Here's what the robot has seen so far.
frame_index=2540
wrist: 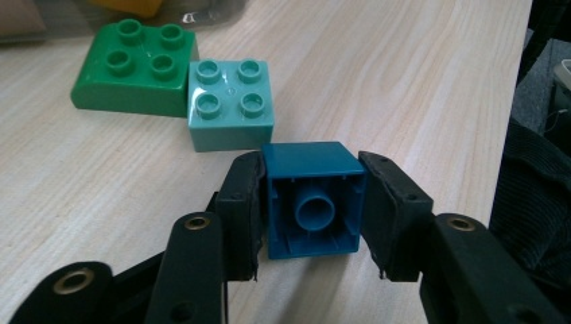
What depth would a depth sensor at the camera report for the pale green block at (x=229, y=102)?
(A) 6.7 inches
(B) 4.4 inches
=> B
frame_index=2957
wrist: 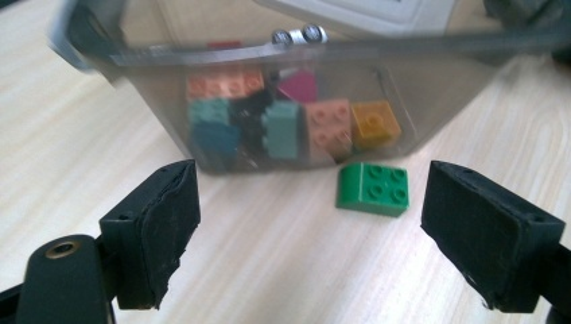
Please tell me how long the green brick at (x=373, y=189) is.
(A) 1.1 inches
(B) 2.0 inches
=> B
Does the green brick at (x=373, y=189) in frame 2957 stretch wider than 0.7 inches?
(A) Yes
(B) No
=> A
